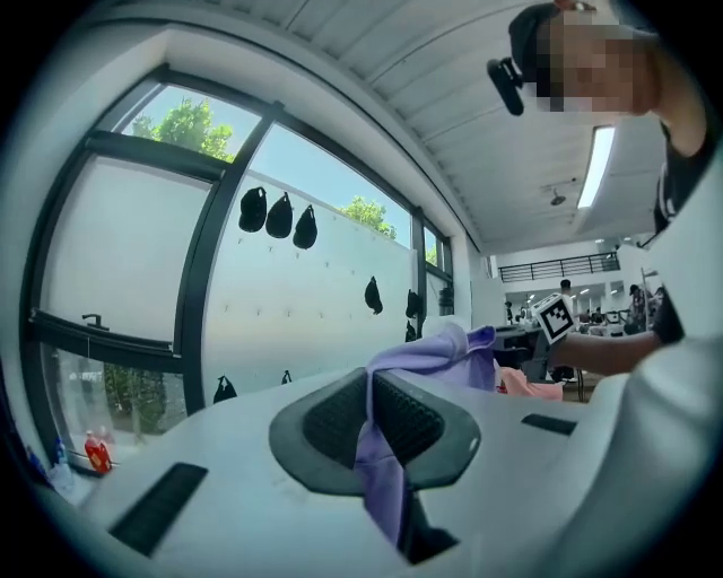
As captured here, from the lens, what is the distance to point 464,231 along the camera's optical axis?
2.351m

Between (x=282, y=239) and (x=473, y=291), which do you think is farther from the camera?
(x=473, y=291)

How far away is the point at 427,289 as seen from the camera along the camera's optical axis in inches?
71.90

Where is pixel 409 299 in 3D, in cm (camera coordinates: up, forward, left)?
(-12.7, 161.1, -42.2)

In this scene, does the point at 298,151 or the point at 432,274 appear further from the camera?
the point at 432,274

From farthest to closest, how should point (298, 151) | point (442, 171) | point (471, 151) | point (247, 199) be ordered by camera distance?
point (442, 171) → point (471, 151) → point (298, 151) → point (247, 199)

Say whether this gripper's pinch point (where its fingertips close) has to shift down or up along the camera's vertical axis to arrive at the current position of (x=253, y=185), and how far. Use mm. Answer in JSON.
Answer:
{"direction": "up", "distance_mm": 587}

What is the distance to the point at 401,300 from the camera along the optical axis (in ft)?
5.048

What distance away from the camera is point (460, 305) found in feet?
7.312

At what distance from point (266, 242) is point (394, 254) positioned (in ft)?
3.552

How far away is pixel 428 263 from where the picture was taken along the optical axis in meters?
1.897

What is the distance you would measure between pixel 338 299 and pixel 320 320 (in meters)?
0.177

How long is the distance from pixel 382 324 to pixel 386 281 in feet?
1.175

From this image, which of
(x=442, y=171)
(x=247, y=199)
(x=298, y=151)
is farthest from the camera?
(x=442, y=171)

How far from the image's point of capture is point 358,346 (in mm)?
1133

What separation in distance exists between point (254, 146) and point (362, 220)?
873 millimetres

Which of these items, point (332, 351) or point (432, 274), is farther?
point (432, 274)

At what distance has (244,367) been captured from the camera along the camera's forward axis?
0.645 m

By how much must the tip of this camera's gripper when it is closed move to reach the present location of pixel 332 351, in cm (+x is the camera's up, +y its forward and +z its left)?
(-34.4, 87.8, 21.1)

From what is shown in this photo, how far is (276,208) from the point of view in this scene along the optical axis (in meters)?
0.804

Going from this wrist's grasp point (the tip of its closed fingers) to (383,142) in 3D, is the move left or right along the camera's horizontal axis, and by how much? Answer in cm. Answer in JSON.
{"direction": "right", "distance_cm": 12.5}

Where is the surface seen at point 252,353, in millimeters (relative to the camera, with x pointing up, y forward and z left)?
(-317, 681, 532)

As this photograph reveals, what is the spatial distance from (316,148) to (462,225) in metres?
2.187

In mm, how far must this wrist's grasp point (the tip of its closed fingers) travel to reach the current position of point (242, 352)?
828

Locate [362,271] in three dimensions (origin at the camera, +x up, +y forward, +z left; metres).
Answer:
(0.111, 1.224, 0.028)

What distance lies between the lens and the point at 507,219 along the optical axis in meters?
2.213

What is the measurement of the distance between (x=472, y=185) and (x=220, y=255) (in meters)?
2.517
